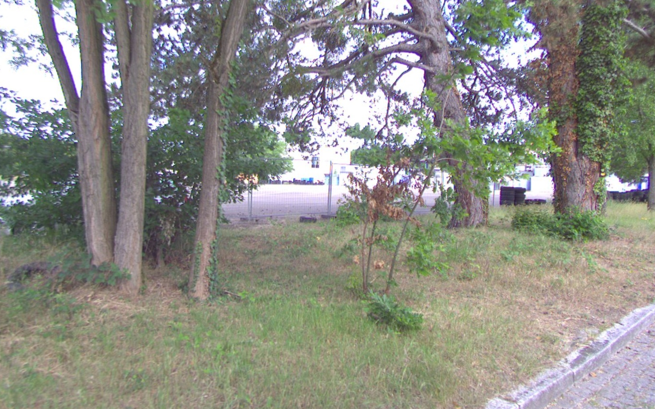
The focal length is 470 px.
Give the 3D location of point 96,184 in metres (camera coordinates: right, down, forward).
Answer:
(-2.35, -0.19, 4.68)

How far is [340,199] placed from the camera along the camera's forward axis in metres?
30.9

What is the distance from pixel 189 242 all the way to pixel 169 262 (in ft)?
4.27

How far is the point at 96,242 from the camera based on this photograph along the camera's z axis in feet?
15.4

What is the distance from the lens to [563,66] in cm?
1062

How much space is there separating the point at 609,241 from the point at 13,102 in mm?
10348

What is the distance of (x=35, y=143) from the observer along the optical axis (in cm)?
512

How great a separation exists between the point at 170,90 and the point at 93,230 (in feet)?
12.0

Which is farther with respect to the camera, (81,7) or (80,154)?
(80,154)

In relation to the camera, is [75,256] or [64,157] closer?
[75,256]

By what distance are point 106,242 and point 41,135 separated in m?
1.62

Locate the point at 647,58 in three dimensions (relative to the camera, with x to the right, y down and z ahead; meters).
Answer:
(7.84, -3.47, 12.17)

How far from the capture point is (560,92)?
1070cm

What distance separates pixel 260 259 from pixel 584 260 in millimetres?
4803

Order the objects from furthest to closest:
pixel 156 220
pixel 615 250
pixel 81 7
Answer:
pixel 615 250 → pixel 156 220 → pixel 81 7

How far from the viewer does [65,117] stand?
5.08m

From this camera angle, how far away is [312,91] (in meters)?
16.3

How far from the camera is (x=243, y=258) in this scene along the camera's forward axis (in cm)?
740

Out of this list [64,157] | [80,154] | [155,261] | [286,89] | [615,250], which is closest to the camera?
[80,154]

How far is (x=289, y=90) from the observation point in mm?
13366

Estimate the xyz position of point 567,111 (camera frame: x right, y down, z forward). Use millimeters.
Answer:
(5168, -1958, 10618)

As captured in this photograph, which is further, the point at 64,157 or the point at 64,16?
the point at 64,157

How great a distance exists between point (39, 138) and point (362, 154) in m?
3.65
